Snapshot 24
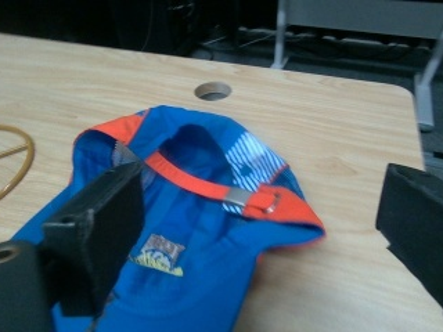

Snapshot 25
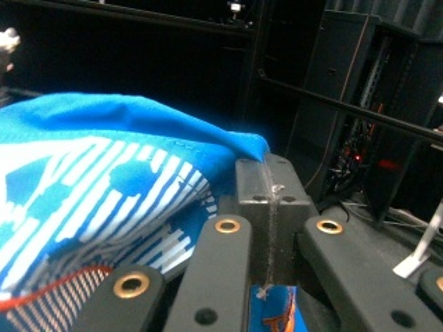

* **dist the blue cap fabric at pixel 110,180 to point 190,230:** 1.2 in
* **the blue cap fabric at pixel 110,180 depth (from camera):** 3.3 in
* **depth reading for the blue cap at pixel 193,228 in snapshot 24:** 9.5 in
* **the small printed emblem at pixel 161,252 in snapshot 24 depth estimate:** 9.1 in
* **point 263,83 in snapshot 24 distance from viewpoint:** 16.3 in
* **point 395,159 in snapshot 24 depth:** 11.6 in
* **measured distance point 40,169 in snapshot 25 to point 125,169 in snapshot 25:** 0.9 in
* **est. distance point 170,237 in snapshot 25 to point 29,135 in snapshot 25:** 2.1 in
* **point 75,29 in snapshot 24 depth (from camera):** 59.0 in
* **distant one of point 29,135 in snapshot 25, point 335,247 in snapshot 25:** point 29,135 in snapshot 25
